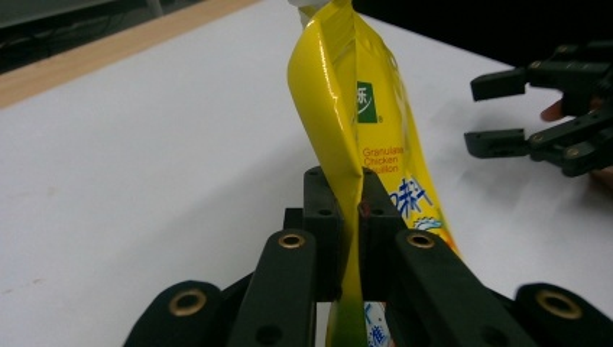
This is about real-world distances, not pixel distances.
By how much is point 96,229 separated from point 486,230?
26.8 cm

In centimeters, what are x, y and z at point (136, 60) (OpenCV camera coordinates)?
(-18.3, -12.3, 33.5)

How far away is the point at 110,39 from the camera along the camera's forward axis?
39.1 centimetres

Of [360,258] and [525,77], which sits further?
[525,77]

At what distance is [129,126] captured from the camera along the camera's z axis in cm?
27.0

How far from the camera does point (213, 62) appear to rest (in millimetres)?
339

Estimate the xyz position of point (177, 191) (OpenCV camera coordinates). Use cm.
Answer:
(-9.5, 1.3, 22.9)

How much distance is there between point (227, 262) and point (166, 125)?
144 millimetres

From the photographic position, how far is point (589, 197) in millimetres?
245

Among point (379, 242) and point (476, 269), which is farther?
point (476, 269)

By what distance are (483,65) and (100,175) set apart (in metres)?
0.404

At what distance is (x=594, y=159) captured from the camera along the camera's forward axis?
0.191 m

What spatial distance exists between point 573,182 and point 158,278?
31.9cm

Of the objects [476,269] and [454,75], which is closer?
[476,269]

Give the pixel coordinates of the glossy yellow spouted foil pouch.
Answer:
(354,109)

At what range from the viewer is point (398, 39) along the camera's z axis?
1.286 ft

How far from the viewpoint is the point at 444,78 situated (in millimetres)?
341

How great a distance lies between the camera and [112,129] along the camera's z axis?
26.6 centimetres
